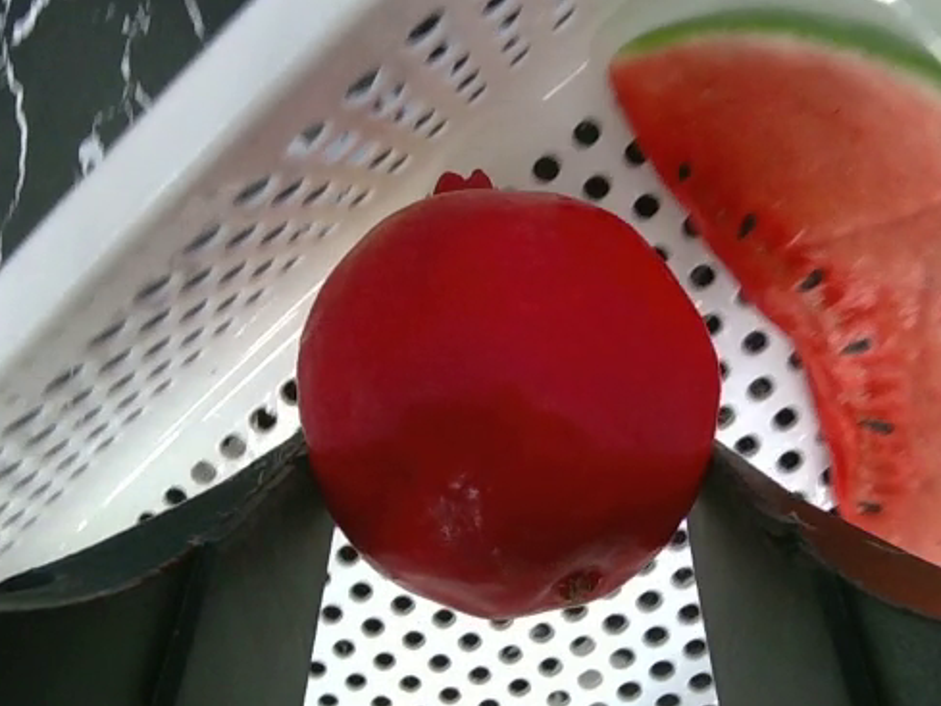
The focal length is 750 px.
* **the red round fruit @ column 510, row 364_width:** 2.6in
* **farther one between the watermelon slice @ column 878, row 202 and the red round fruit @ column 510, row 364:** The watermelon slice
